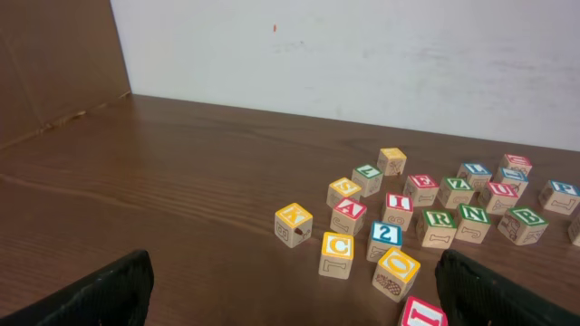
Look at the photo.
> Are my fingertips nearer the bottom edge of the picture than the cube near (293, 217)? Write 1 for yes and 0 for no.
1
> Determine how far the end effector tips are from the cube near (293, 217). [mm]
215 millimetres
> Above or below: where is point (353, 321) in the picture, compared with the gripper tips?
below
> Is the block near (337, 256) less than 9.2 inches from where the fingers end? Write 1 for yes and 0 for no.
1
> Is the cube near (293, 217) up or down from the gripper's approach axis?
down
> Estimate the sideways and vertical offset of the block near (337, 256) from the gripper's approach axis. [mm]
42 millimetres right, 122 millimetres down
